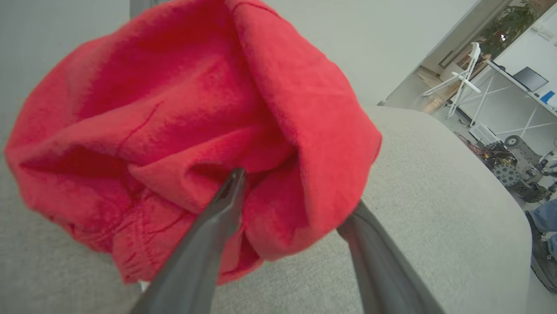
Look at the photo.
### How far does the camera sit from the spot at pixel (279,285)? I need it in cm.
~16 cm

### how far away is the spot at pixel (455,196) from the camera in this shot
I need it in cm.
~38 cm

### How much distance separates the camera from the spot at pixel (402,164)? I need it in cm.
~36 cm

